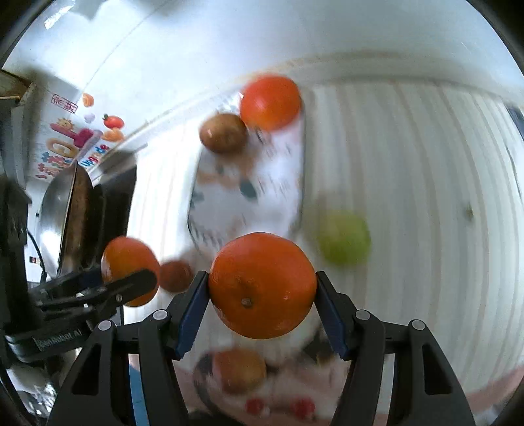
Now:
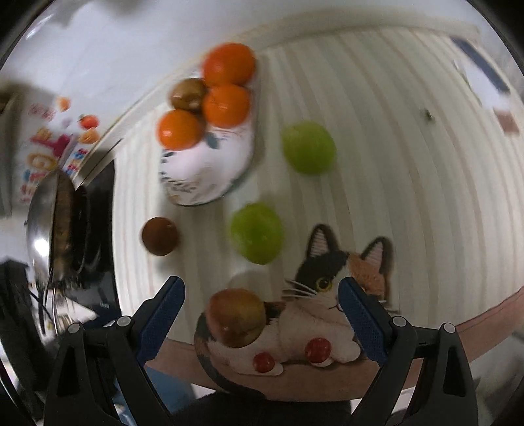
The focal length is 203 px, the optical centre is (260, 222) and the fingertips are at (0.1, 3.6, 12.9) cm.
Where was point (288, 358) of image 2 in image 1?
[276, 407]
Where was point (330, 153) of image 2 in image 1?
[362, 251]
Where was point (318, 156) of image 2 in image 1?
[349, 253]
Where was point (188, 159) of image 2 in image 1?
[220, 208]
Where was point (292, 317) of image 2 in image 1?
[288, 380]
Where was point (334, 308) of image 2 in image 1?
[327, 377]
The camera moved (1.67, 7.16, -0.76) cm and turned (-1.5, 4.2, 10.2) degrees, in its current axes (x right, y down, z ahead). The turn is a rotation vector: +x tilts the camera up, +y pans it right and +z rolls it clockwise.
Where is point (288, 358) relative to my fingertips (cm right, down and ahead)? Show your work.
Match in image 1: (276, 407)
Lens distortion: too large to triangulate
Estimated depth ≈ 20.5 cm
Right of the camera ≈ 3.4 cm
Down from the camera ≈ 16.4 cm
From the fingertips = (right, down, depth) - fingertips = (3.4, 16.4, 20.5) - (0.1, 3.6, 12.9) = (3.3, 12.8, 7.6) cm
Would closing now pinch that exact spot? no
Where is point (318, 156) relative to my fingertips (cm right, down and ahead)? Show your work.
Match in image 1: (349, 253)
Lens distortion: too large to triangulate
Estimated depth ≈ 17.6 cm
Right of the camera ≈ 5.4 cm
Down from the camera ≈ -6.2 cm
From the fingertips = (right, down, depth) - fingertips = (5.4, -6.2, 17.6) - (0.1, 3.6, 12.9) = (5.3, -9.8, 4.7) cm
Would closing now pinch that exact spot? no
